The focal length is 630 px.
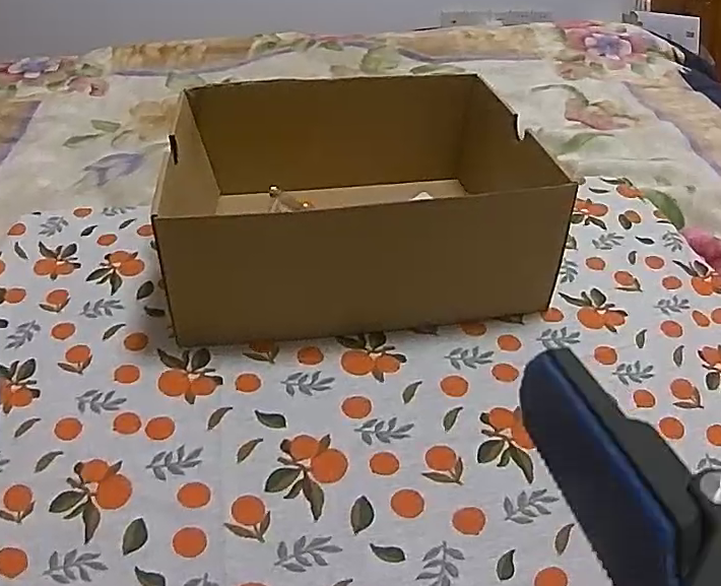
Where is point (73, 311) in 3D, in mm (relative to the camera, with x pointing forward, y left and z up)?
(500, 245, -22)

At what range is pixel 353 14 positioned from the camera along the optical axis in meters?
1.860

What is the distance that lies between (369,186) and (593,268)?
0.258 metres

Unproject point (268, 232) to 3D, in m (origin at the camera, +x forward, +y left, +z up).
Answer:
(0.418, 0.062, 0.041)

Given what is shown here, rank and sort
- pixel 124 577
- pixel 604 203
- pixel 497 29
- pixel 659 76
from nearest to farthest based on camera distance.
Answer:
pixel 124 577 < pixel 604 203 < pixel 659 76 < pixel 497 29

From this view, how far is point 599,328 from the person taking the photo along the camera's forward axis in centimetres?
50.7

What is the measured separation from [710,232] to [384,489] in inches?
20.06

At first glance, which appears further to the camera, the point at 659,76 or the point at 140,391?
the point at 659,76

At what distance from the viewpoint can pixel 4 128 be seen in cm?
79.1

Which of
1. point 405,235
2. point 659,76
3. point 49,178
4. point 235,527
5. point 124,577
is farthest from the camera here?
point 659,76

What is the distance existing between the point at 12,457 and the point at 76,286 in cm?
19.6

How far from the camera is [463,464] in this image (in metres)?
0.405

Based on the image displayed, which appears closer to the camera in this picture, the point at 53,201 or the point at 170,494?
the point at 170,494

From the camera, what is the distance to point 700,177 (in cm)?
75.4

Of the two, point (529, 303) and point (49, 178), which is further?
point (49, 178)

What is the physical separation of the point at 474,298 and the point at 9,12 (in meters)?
1.858

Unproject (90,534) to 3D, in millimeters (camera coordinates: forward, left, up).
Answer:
(343, 158, -157)

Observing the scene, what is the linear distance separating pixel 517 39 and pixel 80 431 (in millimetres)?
1068

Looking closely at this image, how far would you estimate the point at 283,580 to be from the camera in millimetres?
335

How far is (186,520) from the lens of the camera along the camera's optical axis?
0.360 m

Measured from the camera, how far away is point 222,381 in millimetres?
456

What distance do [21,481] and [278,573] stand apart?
0.181 metres

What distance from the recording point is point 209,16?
1773mm
